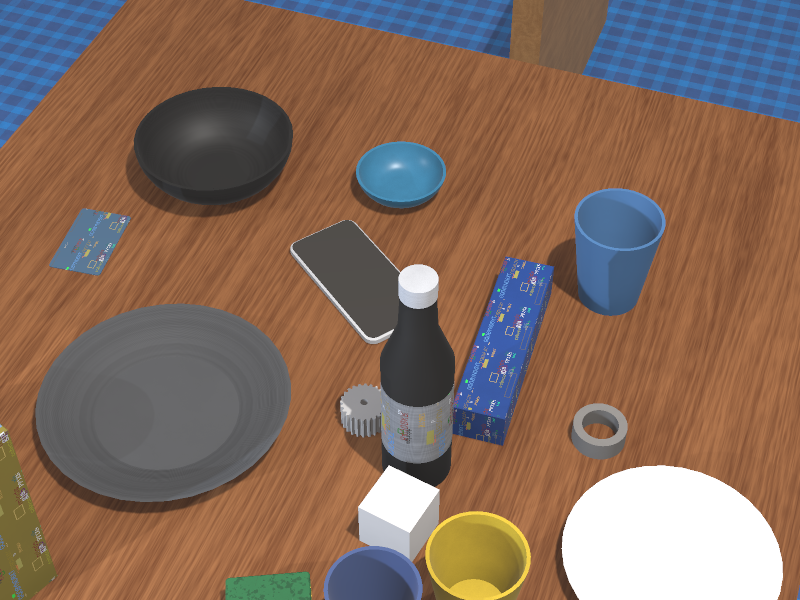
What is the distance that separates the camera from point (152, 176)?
4.558 ft

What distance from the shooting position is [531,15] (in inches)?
88.54

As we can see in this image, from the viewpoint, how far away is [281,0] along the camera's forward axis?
295.5 cm

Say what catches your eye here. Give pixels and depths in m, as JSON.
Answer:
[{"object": "bottle", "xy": [417, 383], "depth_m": 1.090}, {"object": "phone", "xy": [353, 277], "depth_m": 1.354}]

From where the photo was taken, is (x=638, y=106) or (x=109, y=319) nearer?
(x=109, y=319)

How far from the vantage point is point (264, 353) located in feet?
4.173

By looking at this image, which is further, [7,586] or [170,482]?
[170,482]

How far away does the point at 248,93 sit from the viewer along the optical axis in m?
1.478

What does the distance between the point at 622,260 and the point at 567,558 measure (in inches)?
11.31

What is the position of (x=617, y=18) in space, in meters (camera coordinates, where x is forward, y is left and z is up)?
(2.909, -0.453, 0.586)

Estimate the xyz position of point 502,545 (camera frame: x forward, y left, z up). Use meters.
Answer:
(1.093, -0.080, -0.192)

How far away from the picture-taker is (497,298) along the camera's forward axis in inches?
50.90

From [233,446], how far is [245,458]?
0.090ft

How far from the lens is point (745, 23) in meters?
2.896

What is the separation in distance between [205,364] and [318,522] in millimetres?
203

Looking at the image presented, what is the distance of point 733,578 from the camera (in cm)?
112.8

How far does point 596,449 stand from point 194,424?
0.354 metres
